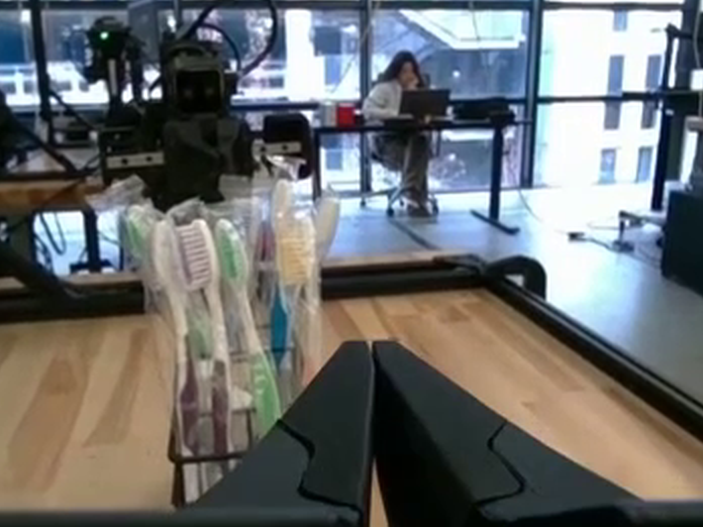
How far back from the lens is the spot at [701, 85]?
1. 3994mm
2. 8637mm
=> 1. 3994mm
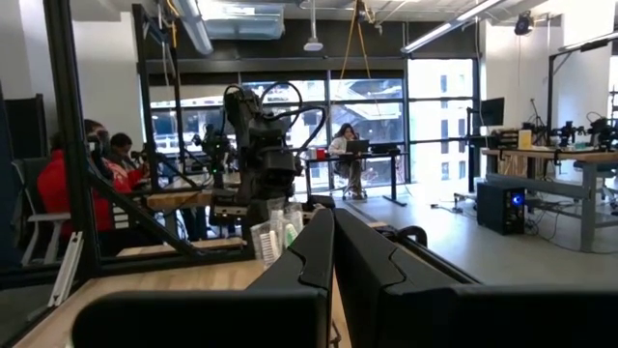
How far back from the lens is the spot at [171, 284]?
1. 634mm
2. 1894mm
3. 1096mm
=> 1. 634mm
